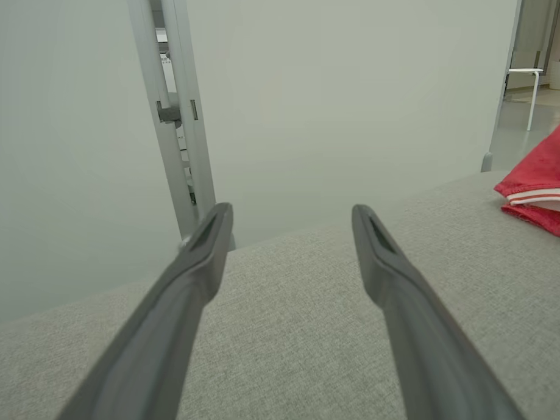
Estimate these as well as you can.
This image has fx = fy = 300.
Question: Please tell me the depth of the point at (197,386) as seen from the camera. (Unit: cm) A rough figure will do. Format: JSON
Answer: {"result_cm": 17}

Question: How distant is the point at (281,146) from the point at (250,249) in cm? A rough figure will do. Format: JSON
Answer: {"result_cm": 34}

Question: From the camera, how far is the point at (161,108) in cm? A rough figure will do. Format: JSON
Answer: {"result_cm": 50}

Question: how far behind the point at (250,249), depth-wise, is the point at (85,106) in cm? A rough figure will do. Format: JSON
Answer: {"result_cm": 13}

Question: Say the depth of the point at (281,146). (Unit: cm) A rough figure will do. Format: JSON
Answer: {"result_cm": 61}

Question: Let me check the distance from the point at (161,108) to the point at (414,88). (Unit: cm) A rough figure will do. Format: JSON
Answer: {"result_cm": 58}

